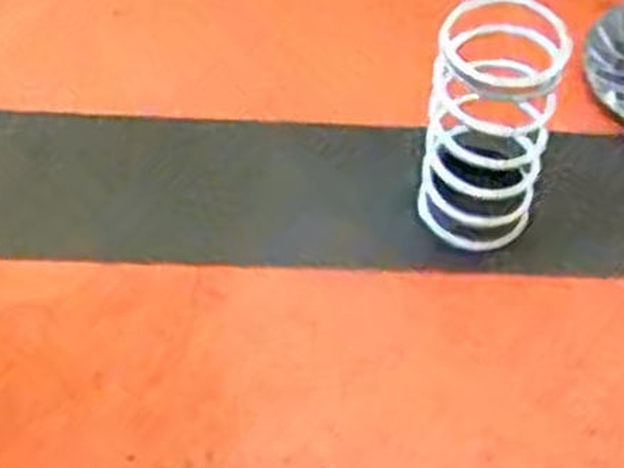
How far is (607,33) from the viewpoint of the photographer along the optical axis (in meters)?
0.61

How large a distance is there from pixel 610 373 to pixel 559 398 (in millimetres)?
29

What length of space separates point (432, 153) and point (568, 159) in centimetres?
13.6

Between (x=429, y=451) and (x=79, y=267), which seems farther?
(x=79, y=267)

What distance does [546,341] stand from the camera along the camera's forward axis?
501mm

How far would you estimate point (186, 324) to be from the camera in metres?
0.50

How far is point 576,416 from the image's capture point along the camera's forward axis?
0.48m

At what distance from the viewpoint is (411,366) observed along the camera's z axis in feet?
1.62

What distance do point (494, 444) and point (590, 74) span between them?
231 mm

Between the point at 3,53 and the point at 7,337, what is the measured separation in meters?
0.30

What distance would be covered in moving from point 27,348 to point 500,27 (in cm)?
26.9

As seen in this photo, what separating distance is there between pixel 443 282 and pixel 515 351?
0.171 feet

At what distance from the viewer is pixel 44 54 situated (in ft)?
2.42

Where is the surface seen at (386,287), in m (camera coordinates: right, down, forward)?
(0.038, 0.027, 0.519)

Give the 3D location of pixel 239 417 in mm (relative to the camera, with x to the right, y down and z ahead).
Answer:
(-33, 85, 475)

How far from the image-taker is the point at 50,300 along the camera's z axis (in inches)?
20.20

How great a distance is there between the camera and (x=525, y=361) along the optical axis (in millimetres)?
497

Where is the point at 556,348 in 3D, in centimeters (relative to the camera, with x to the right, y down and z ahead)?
(12.0, 5.6, 49.8)

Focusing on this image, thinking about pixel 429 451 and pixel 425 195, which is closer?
pixel 429 451

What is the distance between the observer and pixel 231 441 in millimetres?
469
